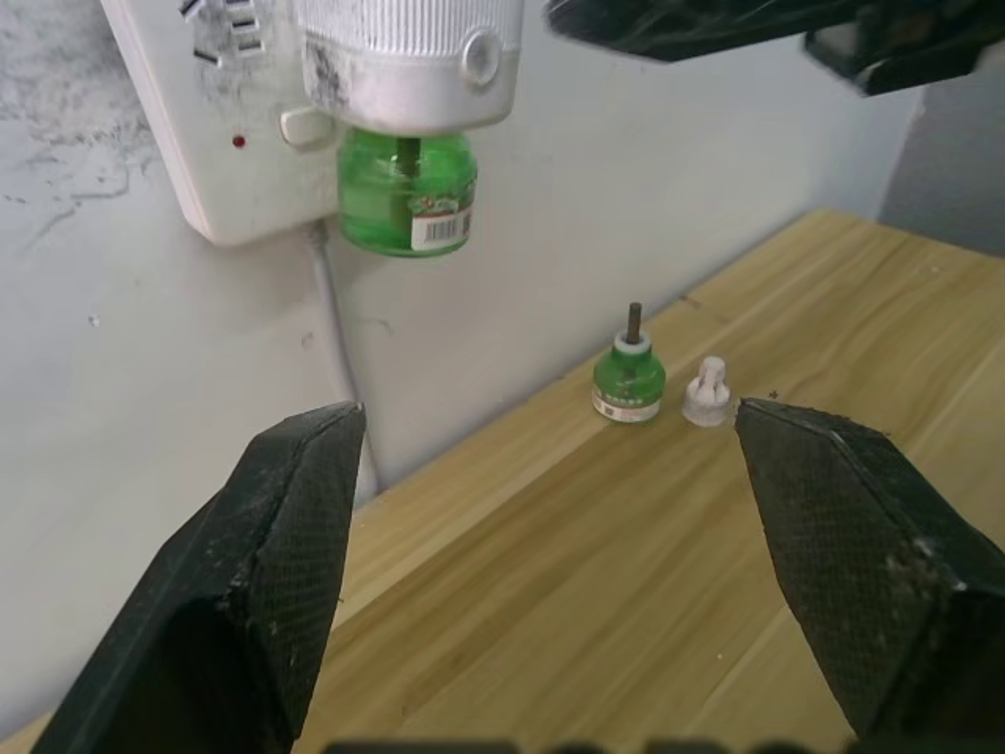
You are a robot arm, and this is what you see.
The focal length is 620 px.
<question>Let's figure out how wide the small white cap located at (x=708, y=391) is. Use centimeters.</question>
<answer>2.6 centimeters or so.</answer>
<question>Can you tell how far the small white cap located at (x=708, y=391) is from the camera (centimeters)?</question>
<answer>The small white cap located at (x=708, y=391) sits about 37.0 centimeters away.</answer>
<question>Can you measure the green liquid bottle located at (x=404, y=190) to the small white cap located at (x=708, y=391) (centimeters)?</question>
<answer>About 25.2 centimeters apart.</answer>
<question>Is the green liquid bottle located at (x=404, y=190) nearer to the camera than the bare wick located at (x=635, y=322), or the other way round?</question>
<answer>The green liquid bottle.</answer>
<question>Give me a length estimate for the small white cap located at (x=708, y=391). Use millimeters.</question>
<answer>It measures roughly 42 millimeters.</answer>
